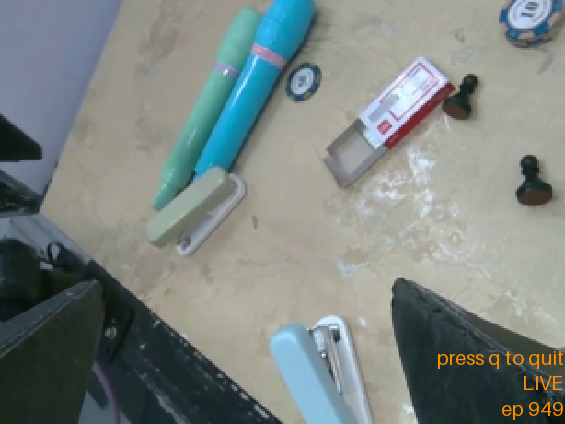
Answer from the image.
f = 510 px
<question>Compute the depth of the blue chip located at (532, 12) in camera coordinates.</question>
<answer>It's about 36.2 centimeters away.</answer>
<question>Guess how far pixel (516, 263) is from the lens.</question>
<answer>34.4 centimeters from the camera.</answer>
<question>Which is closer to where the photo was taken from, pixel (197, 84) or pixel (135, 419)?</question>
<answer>Pixel (135, 419) sits closer.</answer>
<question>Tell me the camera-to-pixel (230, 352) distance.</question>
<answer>I'd estimate 47.4 centimeters.</answer>
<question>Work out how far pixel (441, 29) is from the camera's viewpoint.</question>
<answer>Around 42.0 centimeters.</answer>
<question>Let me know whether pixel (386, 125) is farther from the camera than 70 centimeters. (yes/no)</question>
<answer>no</answer>
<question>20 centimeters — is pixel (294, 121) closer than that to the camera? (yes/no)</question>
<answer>no</answer>
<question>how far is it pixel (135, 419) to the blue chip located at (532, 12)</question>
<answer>50.8 centimeters</answer>
